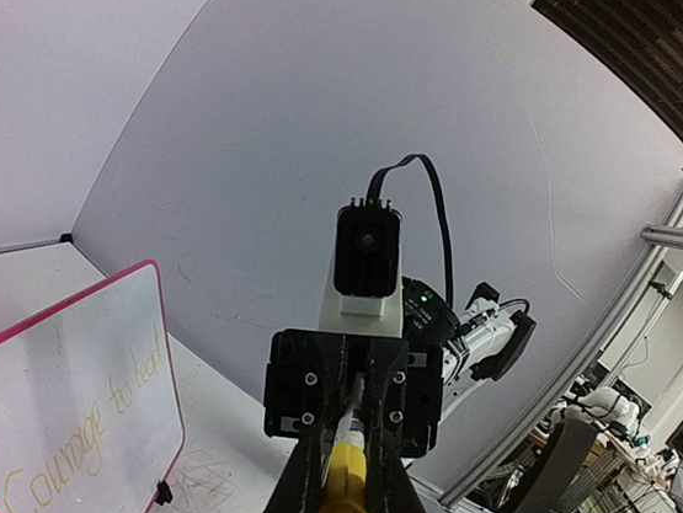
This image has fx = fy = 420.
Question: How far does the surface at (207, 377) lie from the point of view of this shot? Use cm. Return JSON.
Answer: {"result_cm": 76.6}

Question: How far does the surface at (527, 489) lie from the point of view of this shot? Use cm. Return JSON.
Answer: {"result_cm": 100.6}

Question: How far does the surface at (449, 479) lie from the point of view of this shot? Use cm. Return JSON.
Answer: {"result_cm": 79.5}

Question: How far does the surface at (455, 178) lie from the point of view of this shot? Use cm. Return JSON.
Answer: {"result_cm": 73.0}

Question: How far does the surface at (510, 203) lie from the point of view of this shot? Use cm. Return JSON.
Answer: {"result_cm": 72.0}

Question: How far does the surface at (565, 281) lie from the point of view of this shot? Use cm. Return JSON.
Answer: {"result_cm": 72.1}

